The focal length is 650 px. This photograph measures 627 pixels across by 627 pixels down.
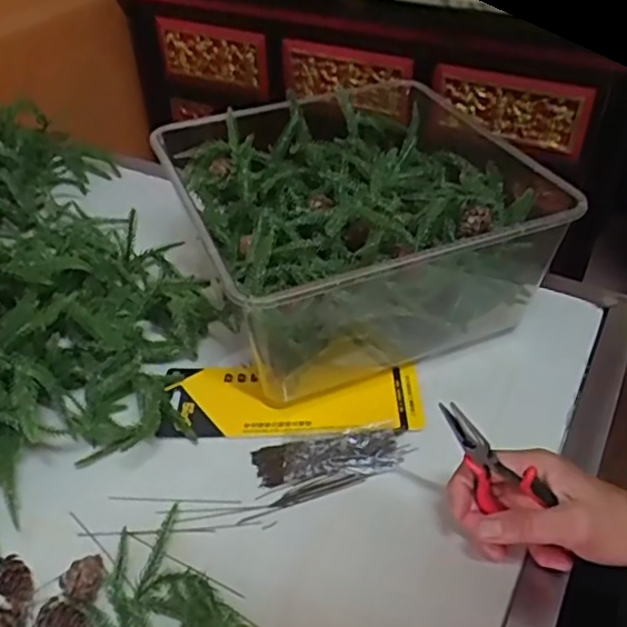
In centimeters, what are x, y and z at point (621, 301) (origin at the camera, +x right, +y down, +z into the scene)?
(30.5, -1.2, 63.9)

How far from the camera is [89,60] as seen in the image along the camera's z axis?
3.991ft

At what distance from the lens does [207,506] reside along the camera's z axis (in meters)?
0.48

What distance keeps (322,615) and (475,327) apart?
0.896 ft

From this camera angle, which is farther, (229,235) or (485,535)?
(229,235)

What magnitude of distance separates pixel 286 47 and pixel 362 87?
0.526 ft

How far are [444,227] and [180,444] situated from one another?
0.30m

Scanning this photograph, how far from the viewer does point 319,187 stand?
606 mm

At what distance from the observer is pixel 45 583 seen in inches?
17.54

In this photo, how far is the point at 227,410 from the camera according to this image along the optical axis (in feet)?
1.80

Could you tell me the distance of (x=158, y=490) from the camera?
0.49 metres

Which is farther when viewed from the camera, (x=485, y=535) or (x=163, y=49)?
(x=163, y=49)

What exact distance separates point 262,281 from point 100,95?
0.92 m

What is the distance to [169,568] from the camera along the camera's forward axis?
1.454ft

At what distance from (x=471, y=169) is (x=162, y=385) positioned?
34.4cm

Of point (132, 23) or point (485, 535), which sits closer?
point (485, 535)

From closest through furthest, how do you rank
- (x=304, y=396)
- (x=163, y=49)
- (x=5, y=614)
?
(x=5, y=614), (x=304, y=396), (x=163, y=49)

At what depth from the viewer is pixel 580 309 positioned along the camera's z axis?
2.055 ft

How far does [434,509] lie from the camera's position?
1.545 feet

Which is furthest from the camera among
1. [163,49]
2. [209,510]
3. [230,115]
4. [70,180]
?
[163,49]

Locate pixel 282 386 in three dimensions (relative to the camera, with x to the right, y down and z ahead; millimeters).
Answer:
(-25, 60, 532)

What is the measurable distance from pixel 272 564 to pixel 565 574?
0.635 ft

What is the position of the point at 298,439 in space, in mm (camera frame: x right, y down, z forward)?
(-12, 101, 518)
